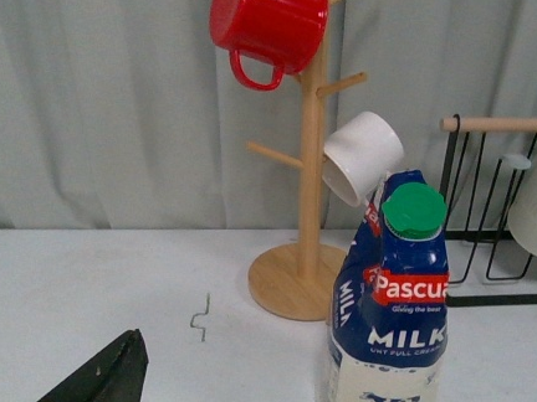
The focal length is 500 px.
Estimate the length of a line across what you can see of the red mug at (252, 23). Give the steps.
Real size: about 8.8 cm
Edges: (210, 10), (318, 44)
Size in pixels = sqrt((318 - 210)^2 + (44 - 10)^2) = 113 px
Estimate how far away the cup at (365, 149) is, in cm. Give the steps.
Real size: about 8.4 cm
Edges: (328, 186), (390, 125)
Size in pixels = sqrt((390 - 328)^2 + (186 - 125)^2) = 87 px
Depth = focal length * real size / size in pixels = 500 * 8.4 / 87 = 48.3 cm
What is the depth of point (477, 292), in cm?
52.4
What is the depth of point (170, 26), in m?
0.474
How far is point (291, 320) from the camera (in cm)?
48.8
